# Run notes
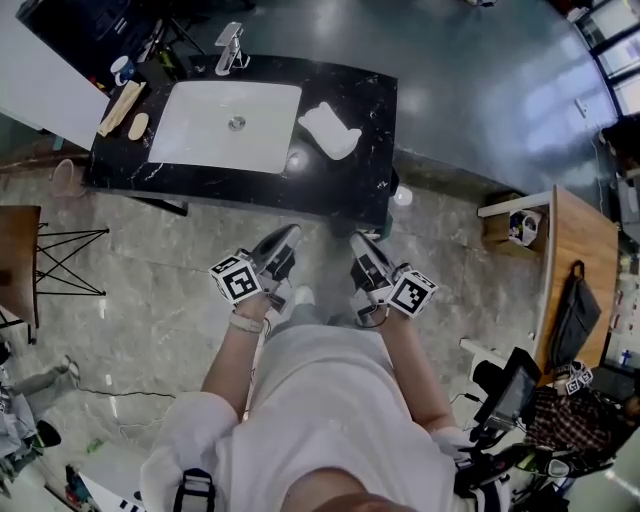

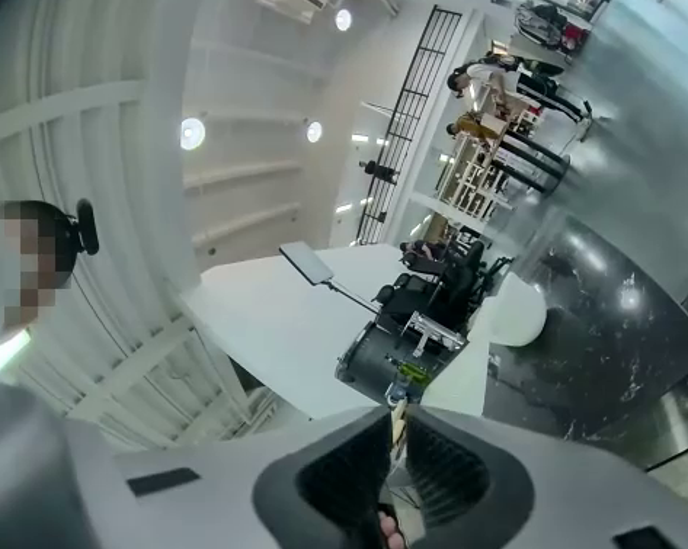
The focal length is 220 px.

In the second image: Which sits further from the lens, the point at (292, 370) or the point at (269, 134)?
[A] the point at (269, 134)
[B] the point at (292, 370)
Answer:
[A] the point at (269, 134)
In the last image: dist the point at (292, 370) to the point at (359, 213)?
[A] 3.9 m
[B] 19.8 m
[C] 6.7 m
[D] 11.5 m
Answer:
[C] 6.7 m
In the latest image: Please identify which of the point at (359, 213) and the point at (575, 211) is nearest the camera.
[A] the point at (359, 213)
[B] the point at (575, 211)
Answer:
[B] the point at (575, 211)
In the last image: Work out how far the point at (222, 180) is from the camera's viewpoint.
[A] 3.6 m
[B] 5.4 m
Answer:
[B] 5.4 m
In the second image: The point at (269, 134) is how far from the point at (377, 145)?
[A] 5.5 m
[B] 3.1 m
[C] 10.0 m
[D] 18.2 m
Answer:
[B] 3.1 m
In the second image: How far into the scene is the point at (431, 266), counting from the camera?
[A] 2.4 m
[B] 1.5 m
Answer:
[A] 2.4 m
